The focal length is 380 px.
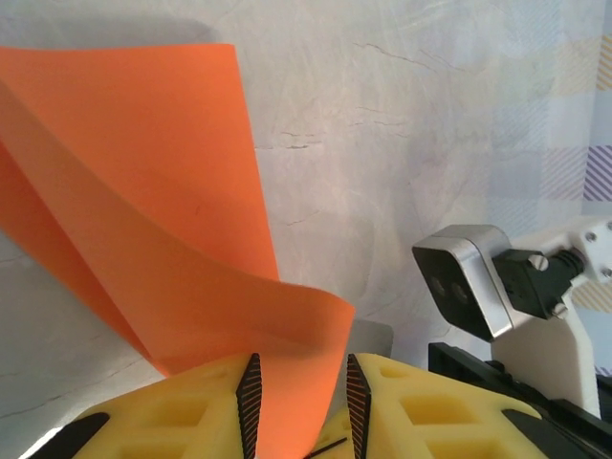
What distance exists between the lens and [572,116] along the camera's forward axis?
458 mm

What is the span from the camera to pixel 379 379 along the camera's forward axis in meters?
0.074

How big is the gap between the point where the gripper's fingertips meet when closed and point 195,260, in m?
0.043

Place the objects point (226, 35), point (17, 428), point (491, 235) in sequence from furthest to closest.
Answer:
point (491, 235) > point (226, 35) > point (17, 428)

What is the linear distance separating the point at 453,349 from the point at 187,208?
0.154 metres

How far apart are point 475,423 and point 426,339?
0.176 m

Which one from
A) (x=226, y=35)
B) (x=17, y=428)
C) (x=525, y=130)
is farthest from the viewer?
(x=525, y=130)

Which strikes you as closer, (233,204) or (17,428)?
(17,428)

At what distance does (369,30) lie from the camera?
0.159 metres

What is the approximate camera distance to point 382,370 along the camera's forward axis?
7.9 centimetres

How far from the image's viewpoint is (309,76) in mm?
136

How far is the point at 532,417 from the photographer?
0.061 metres

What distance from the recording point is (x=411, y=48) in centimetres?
18.4

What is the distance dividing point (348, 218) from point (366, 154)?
3.0 centimetres

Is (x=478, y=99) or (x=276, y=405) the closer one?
(x=276, y=405)

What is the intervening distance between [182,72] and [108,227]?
0.149 feet

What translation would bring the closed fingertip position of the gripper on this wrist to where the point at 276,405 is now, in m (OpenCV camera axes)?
(-0.009, 0.023, 0.031)

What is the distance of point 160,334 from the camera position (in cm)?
10.2

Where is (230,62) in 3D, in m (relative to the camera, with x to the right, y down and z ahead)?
(-0.021, -0.050, 0.111)

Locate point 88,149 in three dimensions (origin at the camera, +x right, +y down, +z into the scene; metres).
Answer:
(-0.049, -0.019, 0.087)

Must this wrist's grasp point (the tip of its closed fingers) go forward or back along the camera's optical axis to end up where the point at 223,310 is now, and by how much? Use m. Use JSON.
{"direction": "forward", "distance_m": 0.020}

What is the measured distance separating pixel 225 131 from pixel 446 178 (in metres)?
0.156

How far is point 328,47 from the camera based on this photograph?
142 millimetres

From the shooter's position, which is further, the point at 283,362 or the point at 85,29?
the point at 283,362

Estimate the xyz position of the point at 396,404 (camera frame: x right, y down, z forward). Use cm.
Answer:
(1.7, 3.0, 6.5)

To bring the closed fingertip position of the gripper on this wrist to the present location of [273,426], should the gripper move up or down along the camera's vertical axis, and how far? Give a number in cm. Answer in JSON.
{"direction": "down", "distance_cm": 3.2}
